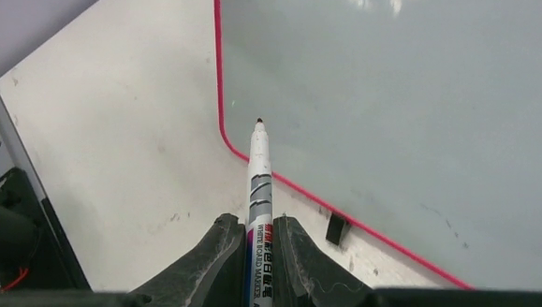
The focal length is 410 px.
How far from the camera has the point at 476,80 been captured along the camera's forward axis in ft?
0.716

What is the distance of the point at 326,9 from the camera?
0.840 feet

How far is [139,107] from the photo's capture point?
0.482 metres

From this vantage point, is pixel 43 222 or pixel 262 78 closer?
pixel 262 78

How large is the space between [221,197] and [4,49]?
1.372 ft

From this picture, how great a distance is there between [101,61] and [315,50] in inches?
14.30

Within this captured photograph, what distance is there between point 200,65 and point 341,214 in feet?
0.834

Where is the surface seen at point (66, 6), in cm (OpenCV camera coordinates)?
(-29.4, -21.2, 58.9)

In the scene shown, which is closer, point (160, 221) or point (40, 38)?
point (160, 221)

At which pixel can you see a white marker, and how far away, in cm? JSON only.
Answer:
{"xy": [257, 194], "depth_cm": 15.1}

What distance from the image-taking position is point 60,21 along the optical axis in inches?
23.41

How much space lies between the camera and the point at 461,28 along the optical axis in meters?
0.211

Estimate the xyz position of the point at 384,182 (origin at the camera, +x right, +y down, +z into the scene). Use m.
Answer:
(0.082, 0.022, 0.295)

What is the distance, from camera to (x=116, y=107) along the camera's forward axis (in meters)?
0.492

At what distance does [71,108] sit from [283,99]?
325mm

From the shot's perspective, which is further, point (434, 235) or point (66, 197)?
point (66, 197)

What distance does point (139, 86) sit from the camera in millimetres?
496

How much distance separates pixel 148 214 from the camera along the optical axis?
416 millimetres
